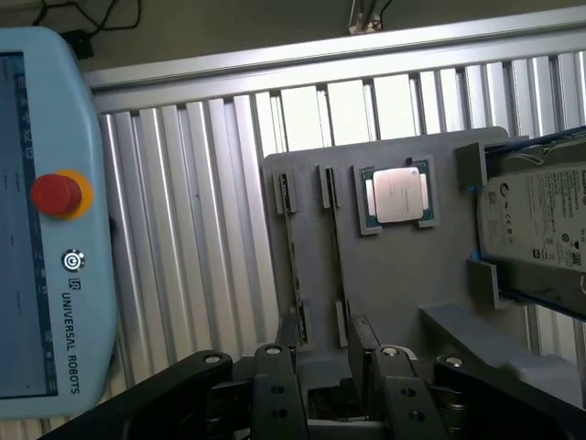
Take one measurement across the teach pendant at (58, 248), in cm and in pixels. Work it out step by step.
Actual size: about 28.8 cm
Edge pixels: (58, 34), (58, 415)
Apparent size = 415 - 34 = 381 px
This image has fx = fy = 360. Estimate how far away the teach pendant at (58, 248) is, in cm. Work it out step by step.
Distance = focal length * actual size / apparent size = 360 * 28.8 / 381 = 27.2 cm
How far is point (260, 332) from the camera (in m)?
0.312
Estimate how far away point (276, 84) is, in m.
0.304
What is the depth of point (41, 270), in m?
0.272
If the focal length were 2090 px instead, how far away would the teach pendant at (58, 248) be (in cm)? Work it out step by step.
Distance = focal length * actual size / apparent size = 2090 * 28.8 / 381 = 158.0 cm
